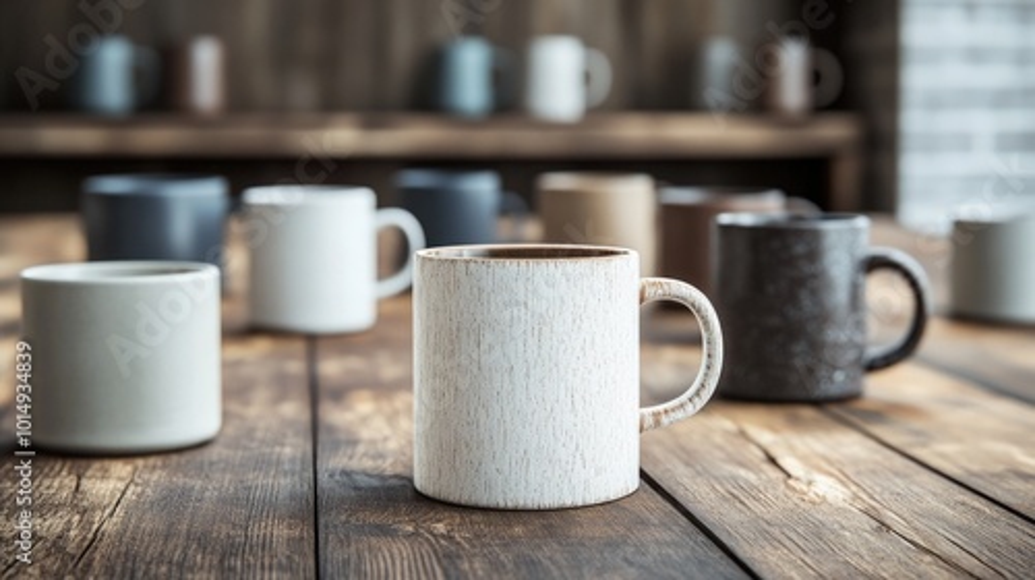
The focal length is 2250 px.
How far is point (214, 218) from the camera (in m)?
1.42
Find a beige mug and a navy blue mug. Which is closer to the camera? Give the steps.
Beige mug: at (539, 373), depth ≈ 85.5 cm
Navy blue mug: at (156, 216), depth ≈ 137.5 cm
Compare the depths: 85.5 < 137.5
Closer: beige mug
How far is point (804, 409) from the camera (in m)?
1.05
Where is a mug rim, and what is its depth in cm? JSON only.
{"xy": [524, 253], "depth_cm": 92.2}
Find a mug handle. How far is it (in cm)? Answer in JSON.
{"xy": [708, 351], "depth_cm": 90.4}
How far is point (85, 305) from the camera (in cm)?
94.7
